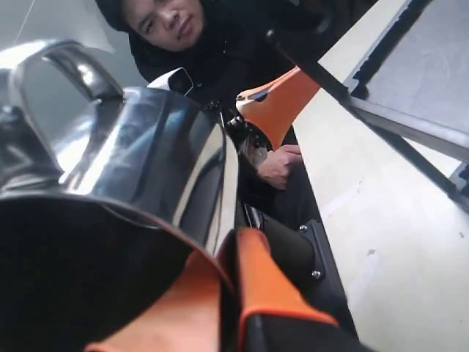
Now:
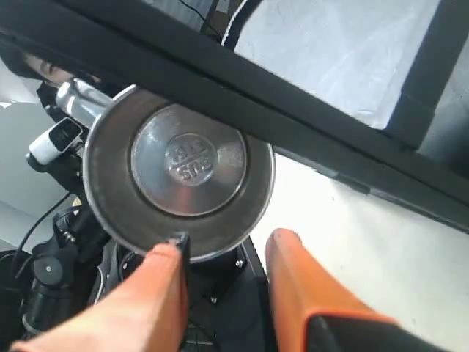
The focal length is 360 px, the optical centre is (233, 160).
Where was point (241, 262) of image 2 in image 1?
[319, 273]
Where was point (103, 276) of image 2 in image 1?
hidden
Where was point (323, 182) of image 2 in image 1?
[448, 210]
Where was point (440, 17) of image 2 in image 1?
out of view
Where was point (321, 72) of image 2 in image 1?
out of view
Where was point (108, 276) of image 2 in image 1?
hidden
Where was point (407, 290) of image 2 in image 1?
out of view
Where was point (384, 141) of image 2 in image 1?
out of view
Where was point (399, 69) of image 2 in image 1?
out of view
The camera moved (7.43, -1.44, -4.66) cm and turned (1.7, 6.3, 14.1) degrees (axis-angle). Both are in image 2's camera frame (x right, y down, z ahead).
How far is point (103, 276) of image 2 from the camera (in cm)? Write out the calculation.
Same point in image 1: hidden, so can't triangulate
Depth: about 47.4 cm
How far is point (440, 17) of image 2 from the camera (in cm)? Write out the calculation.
Same point in image 1: out of view, so can't triangulate
Depth: about 14.4 cm
